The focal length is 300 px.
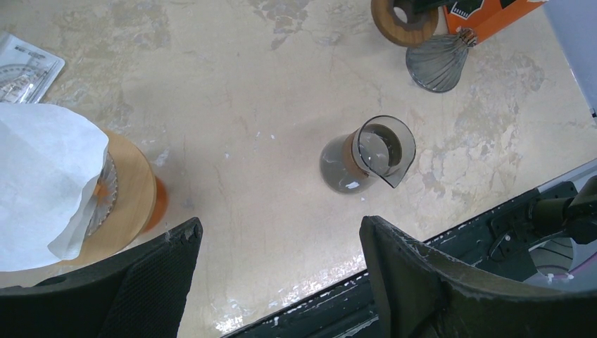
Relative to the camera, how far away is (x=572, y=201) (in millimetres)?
457

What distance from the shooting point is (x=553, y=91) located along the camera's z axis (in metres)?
0.58

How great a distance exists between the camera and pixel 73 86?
398 mm

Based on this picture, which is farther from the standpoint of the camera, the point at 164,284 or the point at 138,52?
the point at 138,52

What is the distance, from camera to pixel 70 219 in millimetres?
180

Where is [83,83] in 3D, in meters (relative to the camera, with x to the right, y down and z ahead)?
(-0.294, -0.119, 0.401)

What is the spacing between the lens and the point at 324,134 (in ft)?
1.52

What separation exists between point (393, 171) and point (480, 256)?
0.890 ft

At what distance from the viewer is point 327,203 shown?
0.45 metres

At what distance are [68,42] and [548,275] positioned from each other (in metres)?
0.81

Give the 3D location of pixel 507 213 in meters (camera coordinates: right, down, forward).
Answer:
(0.343, 0.070, 0.502)

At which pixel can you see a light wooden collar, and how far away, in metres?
[134,193], 0.265 metres

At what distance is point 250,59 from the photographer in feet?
1.50

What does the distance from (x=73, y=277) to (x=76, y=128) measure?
0.16 metres

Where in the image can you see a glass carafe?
(369, 158)

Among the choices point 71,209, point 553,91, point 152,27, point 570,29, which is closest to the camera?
point 71,209

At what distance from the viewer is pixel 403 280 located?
10.6 centimetres

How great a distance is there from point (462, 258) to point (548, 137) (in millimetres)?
301

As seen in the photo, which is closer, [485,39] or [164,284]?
[164,284]

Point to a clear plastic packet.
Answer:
(21, 67)

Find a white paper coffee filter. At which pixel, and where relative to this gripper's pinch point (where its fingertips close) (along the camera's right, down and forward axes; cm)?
(42, 183), offset (-15.1, -1.8, 3.4)
